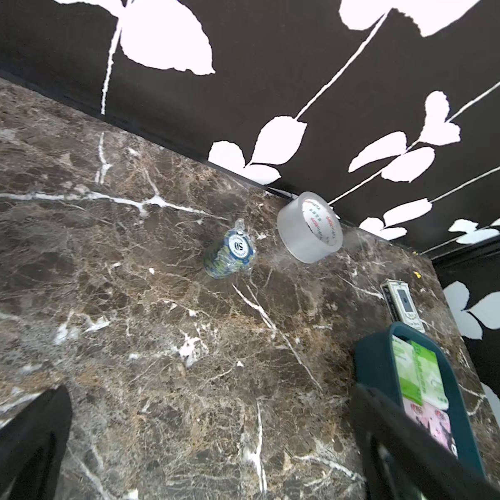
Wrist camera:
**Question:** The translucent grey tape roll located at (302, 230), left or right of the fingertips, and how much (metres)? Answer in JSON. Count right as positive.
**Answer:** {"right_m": 0.127}

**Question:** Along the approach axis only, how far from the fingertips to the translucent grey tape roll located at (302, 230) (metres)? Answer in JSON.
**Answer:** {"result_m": 0.313}

